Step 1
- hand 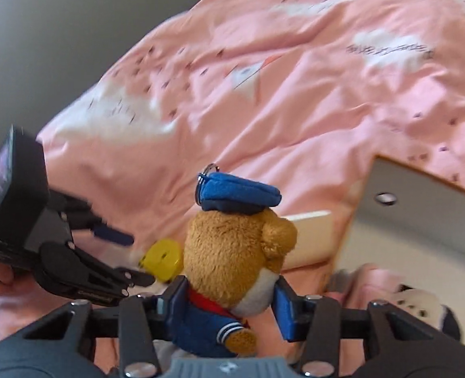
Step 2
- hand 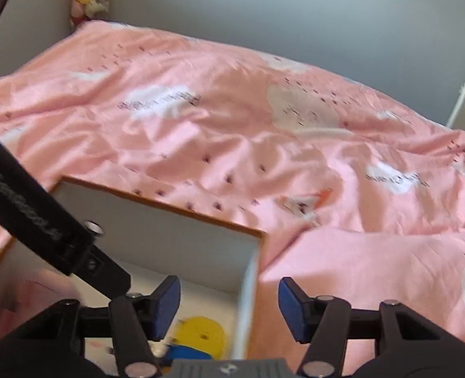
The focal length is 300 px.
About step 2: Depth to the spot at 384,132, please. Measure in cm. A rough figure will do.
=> 71 centimeters
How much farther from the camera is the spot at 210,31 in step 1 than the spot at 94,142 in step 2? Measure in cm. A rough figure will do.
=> 12 centimeters
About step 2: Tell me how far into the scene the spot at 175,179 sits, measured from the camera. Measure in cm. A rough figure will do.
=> 42 centimeters
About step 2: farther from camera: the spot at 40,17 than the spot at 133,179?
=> Yes
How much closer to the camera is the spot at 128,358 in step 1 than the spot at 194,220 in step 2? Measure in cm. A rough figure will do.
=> 20 centimeters
